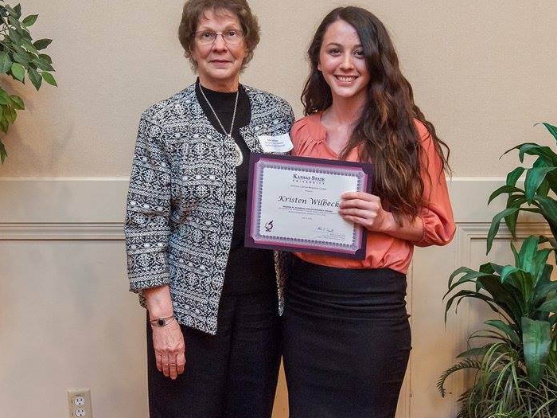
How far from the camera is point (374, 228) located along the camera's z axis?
1.79 m

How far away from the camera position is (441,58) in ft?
8.45

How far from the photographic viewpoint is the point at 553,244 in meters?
2.42

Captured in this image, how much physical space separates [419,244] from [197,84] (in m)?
0.70

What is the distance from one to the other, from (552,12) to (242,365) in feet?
5.34

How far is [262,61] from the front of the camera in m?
2.58

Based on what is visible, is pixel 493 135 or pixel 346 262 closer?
pixel 346 262

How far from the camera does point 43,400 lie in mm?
2670

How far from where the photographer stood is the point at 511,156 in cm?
262

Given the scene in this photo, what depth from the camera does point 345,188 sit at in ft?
5.74

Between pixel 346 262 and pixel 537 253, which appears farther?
pixel 537 253

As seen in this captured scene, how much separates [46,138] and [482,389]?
65.7 inches

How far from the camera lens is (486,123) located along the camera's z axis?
2602mm

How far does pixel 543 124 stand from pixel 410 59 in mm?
513

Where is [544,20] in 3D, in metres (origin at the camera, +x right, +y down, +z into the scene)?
(0.92, -0.65, 2.56)

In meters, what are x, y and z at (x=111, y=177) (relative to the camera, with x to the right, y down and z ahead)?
(-0.58, -0.11, 2.60)

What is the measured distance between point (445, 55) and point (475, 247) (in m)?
0.68

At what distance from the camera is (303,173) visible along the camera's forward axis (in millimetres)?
1759

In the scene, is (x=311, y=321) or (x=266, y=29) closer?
(x=311, y=321)

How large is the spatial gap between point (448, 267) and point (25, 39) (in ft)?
5.21

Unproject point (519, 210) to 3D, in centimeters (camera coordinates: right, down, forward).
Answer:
(77, 1, 237)
